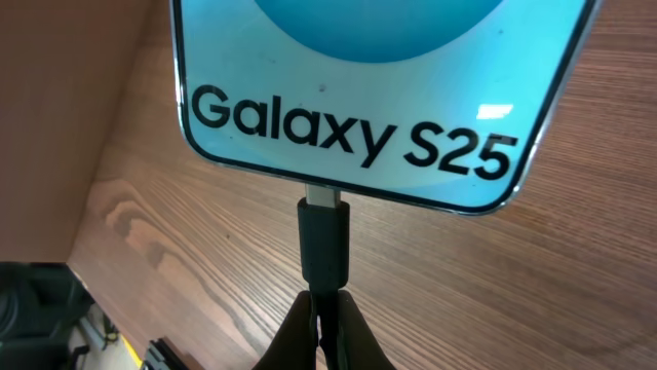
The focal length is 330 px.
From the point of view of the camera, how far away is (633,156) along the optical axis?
0.25 metres

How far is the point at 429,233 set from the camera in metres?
0.32

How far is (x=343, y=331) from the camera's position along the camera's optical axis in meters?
0.07

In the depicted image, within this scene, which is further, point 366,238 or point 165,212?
point 165,212

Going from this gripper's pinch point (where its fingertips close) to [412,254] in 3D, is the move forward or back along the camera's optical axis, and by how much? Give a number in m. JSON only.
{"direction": "forward", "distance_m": 0.234}

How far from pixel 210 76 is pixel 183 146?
0.56m

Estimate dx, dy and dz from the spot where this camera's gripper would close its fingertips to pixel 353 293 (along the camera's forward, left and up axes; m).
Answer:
(0.261, -0.030, -0.082)

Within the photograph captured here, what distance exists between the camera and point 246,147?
6.8 centimetres

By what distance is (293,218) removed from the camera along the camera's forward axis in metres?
0.42

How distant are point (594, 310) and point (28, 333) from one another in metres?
2.59

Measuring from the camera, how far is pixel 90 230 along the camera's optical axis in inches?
28.11

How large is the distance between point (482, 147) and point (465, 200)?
10mm

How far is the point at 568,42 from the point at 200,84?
2.46 inches

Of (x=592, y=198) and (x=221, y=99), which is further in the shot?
(x=592, y=198)

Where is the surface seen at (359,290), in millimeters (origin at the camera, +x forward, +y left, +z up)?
(352, -36, -112)

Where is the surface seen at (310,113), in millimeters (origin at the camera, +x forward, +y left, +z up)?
(62, 3, 13)

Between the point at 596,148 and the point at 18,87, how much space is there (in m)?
0.87

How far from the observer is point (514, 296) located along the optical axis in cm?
27.5

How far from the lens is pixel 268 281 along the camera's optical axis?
42.2 centimetres

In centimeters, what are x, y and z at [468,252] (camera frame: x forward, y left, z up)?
(30.1, -13.0, -6.2)

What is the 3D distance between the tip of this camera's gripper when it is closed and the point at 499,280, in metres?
0.24

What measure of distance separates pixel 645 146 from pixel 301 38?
1.014 ft

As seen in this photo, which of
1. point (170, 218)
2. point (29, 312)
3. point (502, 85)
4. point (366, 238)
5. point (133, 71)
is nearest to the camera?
point (502, 85)

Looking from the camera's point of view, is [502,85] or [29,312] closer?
[502,85]

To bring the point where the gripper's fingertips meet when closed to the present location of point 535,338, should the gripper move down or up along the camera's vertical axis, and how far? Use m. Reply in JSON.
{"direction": "down", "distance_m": 0.088}

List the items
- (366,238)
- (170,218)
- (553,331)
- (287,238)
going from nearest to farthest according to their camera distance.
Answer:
(553,331), (366,238), (287,238), (170,218)

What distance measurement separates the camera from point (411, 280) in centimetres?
32.4
